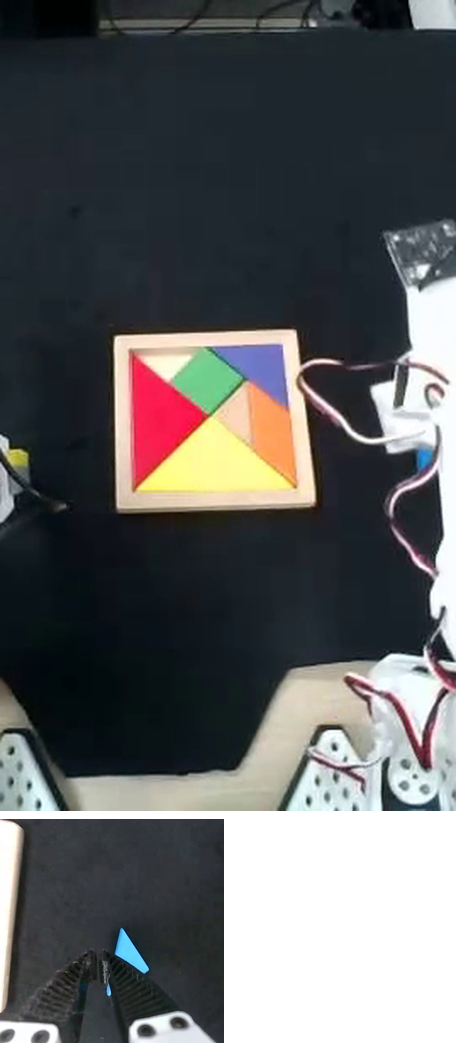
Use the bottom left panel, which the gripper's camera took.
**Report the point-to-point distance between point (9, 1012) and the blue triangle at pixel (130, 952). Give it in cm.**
9.7 cm

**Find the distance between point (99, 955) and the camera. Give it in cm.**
15.1 cm

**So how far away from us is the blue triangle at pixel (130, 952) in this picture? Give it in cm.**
14.5 cm

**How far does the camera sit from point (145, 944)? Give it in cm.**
15.3 cm

